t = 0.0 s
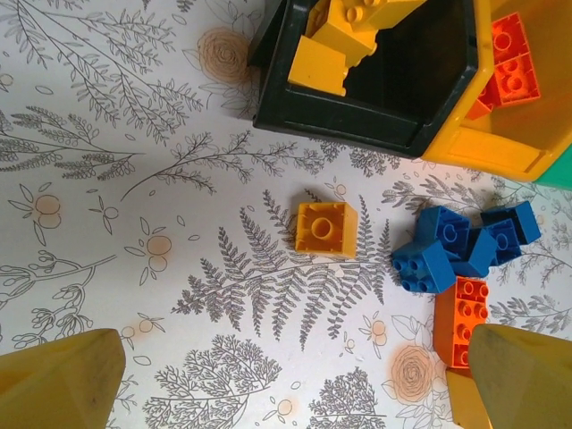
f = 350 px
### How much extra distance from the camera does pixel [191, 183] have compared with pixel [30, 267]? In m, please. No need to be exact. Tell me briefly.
0.04 m.

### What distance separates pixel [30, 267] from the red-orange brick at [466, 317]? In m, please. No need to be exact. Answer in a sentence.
I get 0.27 m.

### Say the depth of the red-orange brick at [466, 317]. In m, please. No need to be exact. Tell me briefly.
Depth: 0.25 m.

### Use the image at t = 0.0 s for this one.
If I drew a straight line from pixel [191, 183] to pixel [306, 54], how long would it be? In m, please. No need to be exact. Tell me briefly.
~0.10 m

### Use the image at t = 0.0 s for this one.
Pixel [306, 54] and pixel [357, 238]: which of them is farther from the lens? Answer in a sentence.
Pixel [357, 238] is further away.

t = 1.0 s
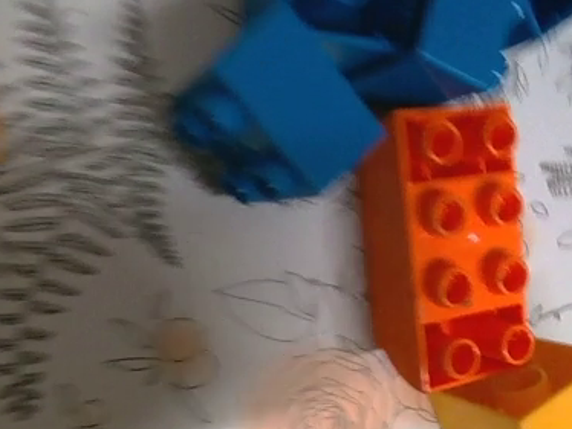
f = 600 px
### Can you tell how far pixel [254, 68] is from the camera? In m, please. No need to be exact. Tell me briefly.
Estimated at 0.11 m.

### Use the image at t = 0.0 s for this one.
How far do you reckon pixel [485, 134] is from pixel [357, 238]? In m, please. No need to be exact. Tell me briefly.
Best guess: 0.12 m.

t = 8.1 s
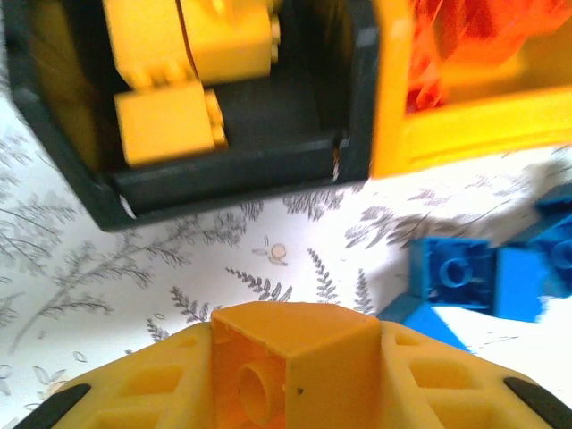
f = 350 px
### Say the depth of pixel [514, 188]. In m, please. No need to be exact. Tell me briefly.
0.19 m, roughly.

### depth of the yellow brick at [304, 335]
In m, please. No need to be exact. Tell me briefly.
Close to 0.08 m.

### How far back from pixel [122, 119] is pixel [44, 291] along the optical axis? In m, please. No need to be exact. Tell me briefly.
Around 0.02 m, I think.

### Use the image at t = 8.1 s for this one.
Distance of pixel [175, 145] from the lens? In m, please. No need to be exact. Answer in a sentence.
The depth is 0.15 m.

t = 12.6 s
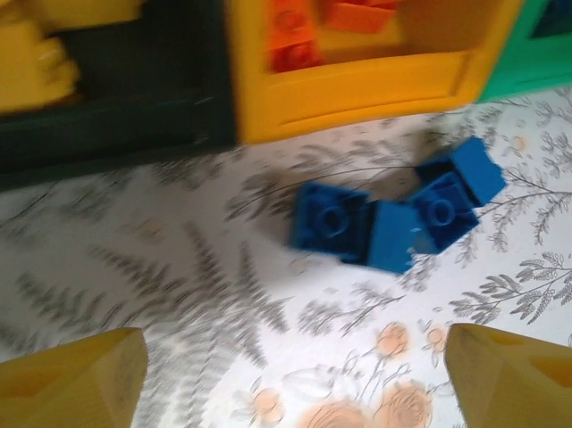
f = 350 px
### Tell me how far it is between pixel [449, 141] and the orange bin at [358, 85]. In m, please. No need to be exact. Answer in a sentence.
It's about 0.09 m.

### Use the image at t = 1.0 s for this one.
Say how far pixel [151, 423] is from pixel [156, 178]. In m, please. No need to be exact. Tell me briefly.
Close to 0.05 m.

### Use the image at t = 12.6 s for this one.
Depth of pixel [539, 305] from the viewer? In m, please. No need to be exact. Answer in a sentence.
Pixel [539, 305] sits about 0.21 m away.

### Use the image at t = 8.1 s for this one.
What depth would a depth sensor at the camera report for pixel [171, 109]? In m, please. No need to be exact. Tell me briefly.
0.15 m.

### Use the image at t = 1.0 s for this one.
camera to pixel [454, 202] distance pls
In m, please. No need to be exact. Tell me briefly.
Close to 0.14 m.

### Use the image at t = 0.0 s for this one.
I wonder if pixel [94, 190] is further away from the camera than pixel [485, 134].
nope

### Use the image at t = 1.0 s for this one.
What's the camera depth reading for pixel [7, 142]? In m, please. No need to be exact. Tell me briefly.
Depth: 0.12 m.

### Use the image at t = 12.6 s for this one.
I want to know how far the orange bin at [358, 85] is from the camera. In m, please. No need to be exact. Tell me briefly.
Estimated at 0.15 m.

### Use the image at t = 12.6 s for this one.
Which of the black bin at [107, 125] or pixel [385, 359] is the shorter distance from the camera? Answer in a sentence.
It looks like the black bin at [107, 125] is nearer.

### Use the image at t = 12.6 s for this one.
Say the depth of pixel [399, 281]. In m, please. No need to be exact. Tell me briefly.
Estimated at 0.19 m.

